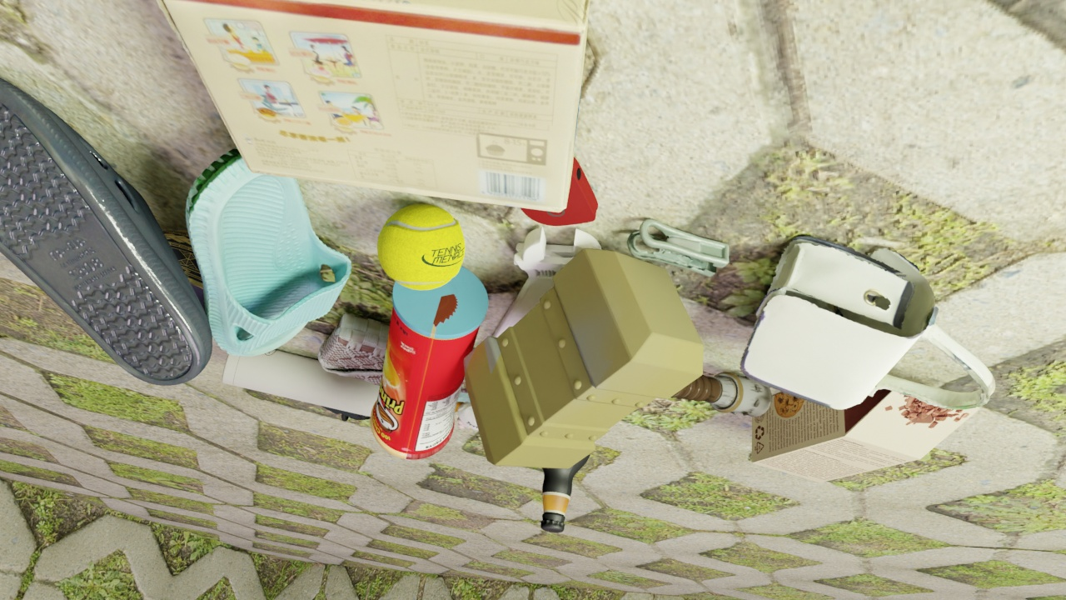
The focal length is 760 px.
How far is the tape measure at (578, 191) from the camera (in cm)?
53.3
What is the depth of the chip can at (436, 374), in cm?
71.9
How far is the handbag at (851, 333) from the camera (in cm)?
58.8
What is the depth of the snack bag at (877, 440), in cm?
77.6
